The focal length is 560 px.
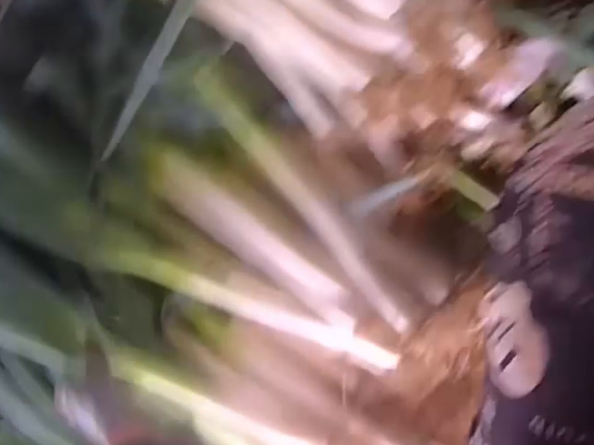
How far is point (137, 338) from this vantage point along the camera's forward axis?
69.4cm

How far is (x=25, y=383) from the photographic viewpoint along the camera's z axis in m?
0.683

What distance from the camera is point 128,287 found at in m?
0.691

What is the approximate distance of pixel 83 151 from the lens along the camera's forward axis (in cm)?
68.5

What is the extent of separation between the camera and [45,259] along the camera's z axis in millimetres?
667

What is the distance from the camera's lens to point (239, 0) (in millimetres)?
655

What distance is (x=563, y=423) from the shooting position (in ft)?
0.972

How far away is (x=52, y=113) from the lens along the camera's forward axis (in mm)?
698
